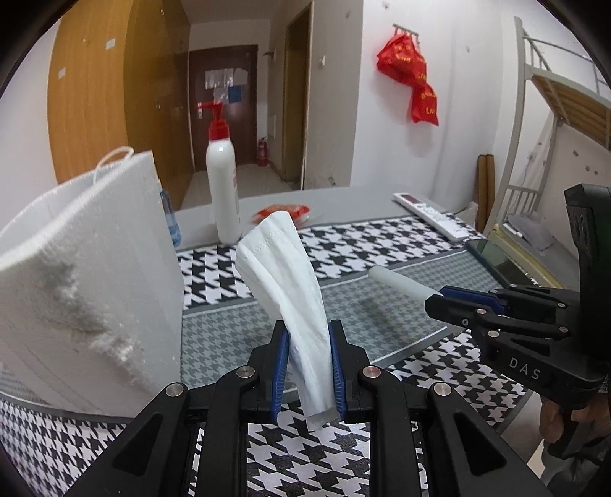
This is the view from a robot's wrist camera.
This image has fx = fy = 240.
Input: The checked cloth at pixel [382, 244] is how far from the folded white tissue at pixel [285, 275]? Use cm. Return JSON.
Output: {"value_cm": 25.3}
Input: Is the distance from the camera to the tall white bottle at pixel [223, 179] smaller than the distance from the camera to the spot at pixel [167, 129]? Return JSON.
Output: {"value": true}
Input: Which is closest to the camera between the folded white tissue at pixel [285, 275] and the pale soft stick at pixel [397, 283]? Return JSON.
Output: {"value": "folded white tissue"}
